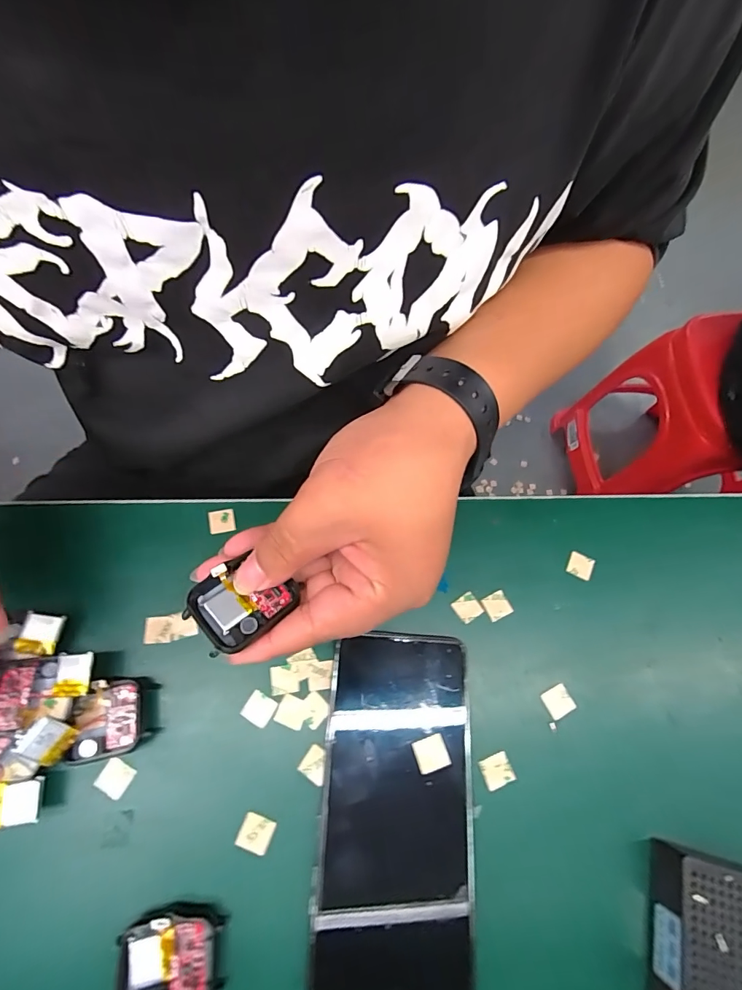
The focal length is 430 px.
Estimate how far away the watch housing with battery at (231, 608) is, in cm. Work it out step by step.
Endpoints: (215, 651), (293, 580)
Physical size ~ 4.8 cm
Size in the image = sqrt((293 - 215)**2 + (651 - 580)**2) = 105 px
Depth = focal length * physical size / size in the image = 430 * 4.8 / 105 = 19.7 cm
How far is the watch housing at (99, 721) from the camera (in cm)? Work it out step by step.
Endpoints: (102, 680), (102, 757)
Physical size ~ 4.2 cm
Size in the image = 757 - 680 = 77 px
Depth = focal length * physical size / size in the image = 430 * 4.2 / 77 = 23.5 cm
